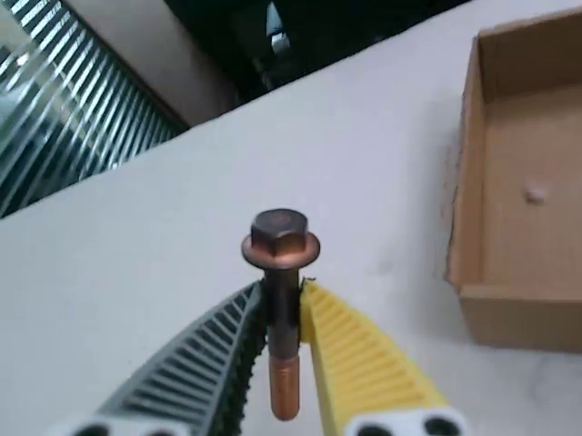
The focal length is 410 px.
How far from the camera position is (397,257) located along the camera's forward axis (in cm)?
23.7

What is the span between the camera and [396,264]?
0.234 metres

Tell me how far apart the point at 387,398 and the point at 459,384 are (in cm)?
12.7

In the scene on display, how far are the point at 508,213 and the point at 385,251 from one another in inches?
3.12

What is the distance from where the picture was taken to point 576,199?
24.0cm

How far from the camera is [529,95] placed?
0.998 feet

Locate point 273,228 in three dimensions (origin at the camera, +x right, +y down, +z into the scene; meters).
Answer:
(-0.004, 0.003, 0.107)

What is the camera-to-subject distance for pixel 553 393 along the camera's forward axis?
7.08 inches

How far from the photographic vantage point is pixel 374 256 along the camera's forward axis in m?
0.239

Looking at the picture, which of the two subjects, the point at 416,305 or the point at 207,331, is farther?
the point at 416,305

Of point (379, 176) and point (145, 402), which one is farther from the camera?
point (379, 176)

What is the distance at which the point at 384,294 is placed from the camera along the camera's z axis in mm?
221

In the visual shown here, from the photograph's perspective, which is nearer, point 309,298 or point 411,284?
point 309,298

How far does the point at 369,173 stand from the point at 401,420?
22.8cm

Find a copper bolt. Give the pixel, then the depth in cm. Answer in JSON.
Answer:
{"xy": [280, 243], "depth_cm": 10.5}

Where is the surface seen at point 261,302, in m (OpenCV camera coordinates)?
(-0.008, 0.024, 0.116)

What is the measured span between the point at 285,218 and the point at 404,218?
164 millimetres

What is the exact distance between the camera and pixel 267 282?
114mm
